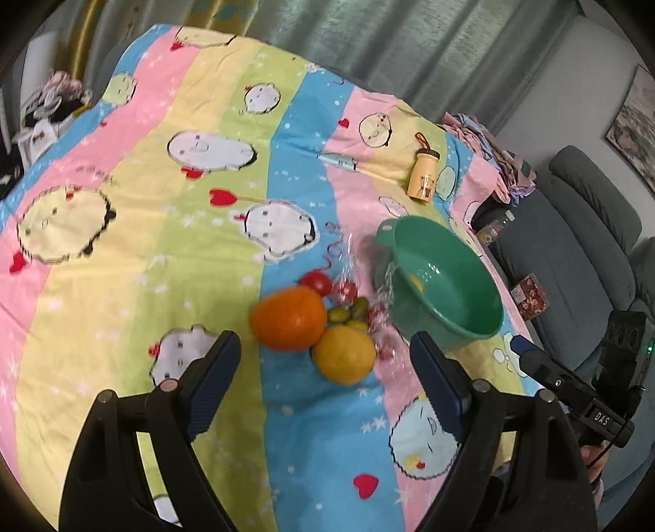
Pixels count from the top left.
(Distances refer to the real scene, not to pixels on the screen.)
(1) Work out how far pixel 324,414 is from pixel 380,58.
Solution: Roughly 1161 mm
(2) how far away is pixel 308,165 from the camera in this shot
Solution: Roughly 481 mm
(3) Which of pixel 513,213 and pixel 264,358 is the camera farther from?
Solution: Pixel 513,213
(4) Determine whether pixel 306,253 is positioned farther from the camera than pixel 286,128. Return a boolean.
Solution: False
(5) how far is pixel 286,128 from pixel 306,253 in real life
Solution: Roughly 347 mm
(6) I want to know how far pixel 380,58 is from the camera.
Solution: Roughly 755 mm
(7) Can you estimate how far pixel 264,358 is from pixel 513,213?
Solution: Roughly 936 mm
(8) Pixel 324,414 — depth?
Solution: Roughly 192 mm
